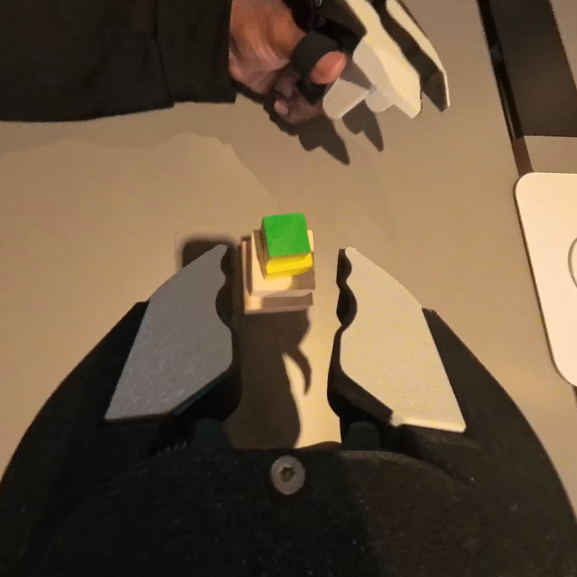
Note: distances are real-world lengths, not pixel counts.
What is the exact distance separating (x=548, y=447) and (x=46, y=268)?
0.468m

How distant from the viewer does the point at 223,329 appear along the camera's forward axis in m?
0.082

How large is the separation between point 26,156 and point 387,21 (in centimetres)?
31.5

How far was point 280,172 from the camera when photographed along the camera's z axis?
0.930 feet

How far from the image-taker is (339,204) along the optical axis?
11.34 inches

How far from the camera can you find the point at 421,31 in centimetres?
21.1

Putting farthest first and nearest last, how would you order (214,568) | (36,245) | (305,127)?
(305,127), (36,245), (214,568)

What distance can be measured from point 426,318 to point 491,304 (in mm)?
265

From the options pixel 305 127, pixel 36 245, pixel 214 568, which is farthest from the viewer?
pixel 305 127

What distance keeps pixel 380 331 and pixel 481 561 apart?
0.152 feet

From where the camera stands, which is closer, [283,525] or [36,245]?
[283,525]

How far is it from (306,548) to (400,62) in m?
0.226

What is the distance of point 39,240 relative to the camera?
24.3 cm

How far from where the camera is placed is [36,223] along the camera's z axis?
0.801 feet

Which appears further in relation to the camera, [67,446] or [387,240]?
[387,240]

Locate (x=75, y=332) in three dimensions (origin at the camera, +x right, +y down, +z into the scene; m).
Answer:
(-0.170, 0.034, 0.238)

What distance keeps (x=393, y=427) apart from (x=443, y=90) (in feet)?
0.777

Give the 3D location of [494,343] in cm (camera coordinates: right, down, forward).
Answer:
(19.8, 5.1, 29.1)

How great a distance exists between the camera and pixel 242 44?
0.723 feet

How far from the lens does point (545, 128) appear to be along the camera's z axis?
0.340 meters

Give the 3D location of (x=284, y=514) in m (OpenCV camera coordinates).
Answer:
(-0.001, 0.033, 0.047)

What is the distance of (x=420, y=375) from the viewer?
2.79 inches
